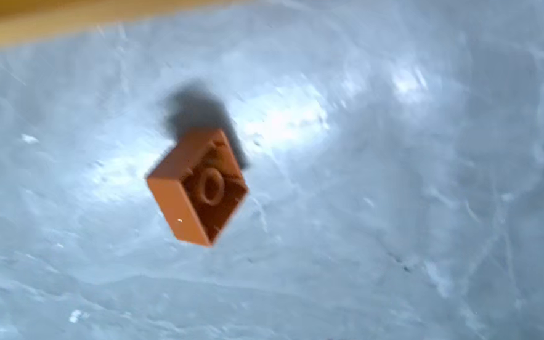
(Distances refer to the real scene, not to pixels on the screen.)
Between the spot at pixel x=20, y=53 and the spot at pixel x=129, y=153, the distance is 61 millimeters.
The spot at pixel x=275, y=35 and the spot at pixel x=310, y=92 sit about 26 millimeters from each other.
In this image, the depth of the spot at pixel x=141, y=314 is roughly 231 millimeters.
